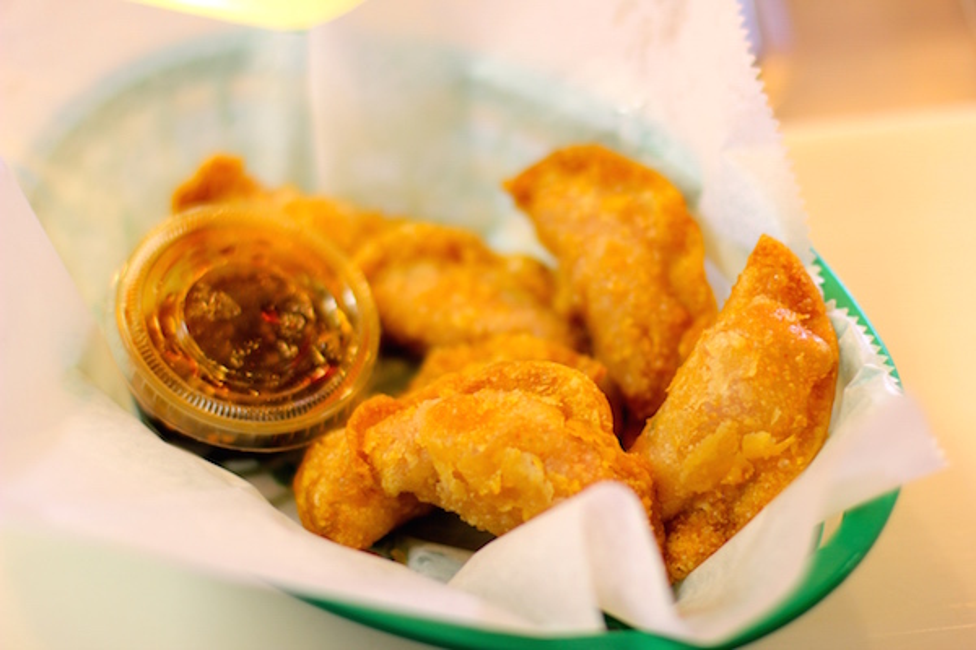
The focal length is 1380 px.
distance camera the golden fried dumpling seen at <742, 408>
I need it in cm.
roughly 30.9 centimeters

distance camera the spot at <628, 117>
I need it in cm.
roughly 39.3 centimeters

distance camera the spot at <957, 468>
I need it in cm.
roughly 36.3 centimeters

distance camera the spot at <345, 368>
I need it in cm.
roughly 37.4 centimeters

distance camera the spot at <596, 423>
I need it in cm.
roughly 31.3 centimeters

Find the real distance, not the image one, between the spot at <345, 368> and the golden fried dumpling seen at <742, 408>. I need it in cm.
roughly 11.6 centimeters

